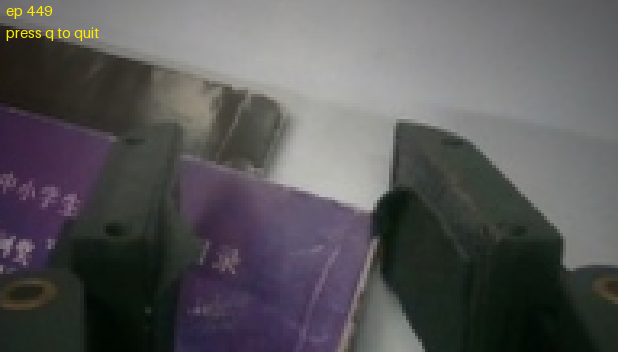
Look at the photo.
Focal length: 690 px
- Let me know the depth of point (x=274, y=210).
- ~0.117 m
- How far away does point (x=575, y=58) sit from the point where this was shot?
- ~0.114 m
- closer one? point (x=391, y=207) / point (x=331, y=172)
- point (x=391, y=207)
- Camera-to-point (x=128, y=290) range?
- ~0.070 m
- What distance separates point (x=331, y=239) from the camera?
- ~0.113 m
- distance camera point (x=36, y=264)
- ~0.106 m
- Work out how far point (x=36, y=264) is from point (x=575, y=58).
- ~0.092 m
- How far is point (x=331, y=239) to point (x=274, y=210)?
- ~0.011 m
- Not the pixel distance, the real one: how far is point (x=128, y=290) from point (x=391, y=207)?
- ~0.037 m
